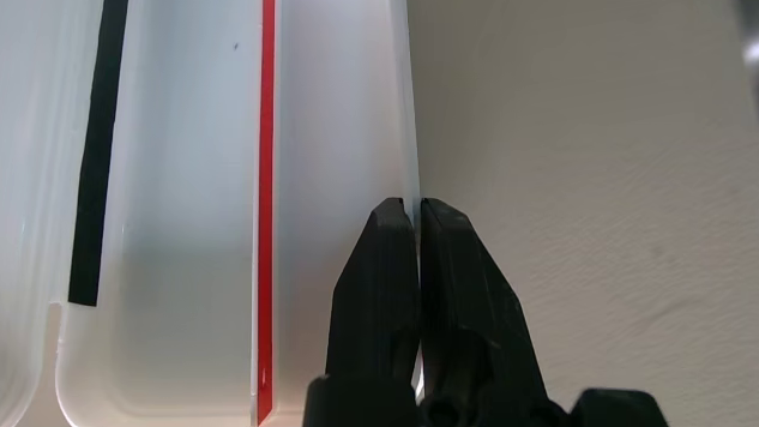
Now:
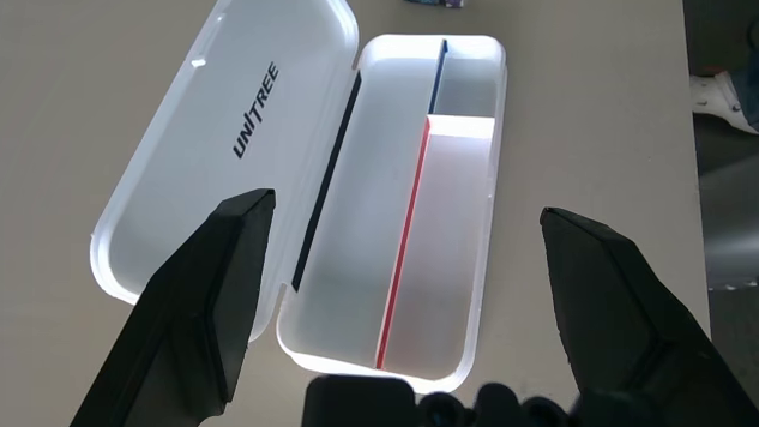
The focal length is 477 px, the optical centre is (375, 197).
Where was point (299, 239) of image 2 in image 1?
[72, 206]
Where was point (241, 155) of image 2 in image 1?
out of view
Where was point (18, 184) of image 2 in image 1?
out of view
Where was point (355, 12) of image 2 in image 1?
out of view
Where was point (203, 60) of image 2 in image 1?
out of view
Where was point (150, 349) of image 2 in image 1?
on the gripper
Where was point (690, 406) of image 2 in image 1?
on the gripper
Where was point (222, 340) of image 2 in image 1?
on the gripper
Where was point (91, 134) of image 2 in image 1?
out of view
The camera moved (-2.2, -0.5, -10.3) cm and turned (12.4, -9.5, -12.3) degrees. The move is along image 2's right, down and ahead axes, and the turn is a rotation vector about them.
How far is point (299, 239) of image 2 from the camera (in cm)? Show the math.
Match in image 1: (72, 206)
Lens distortion: small
With the camera's turn undone = (72, 206) rotated by (-12.4, 9.5, 12.3) degrees = (164, 253)
Parallax in x = 164 - 299 = -135 px
Pixels from centre = 164 - 375 = -211 px
Depth = (focal length * move right - pixels from centre * move ahead) / parallax = (477 * (-2.2) - (-211) * (-10.3)) / (-135) = (-1049.4 - 2173.3) / (-135) = -3222.7 / (-135) = 23.9 cm
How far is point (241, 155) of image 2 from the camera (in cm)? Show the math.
Match in image 1: out of view, so can't triangulate
Estimated depth ≈ 20.8 cm
